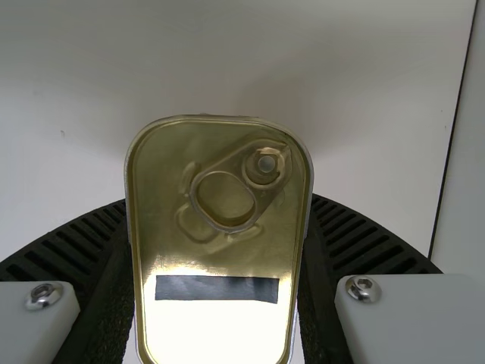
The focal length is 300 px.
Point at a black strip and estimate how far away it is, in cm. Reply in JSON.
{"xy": [172, 287], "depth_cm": 9.2}
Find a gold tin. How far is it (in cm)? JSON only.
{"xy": [220, 185], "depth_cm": 8.7}
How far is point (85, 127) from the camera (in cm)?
16.0
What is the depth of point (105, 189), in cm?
16.7
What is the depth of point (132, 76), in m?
0.156
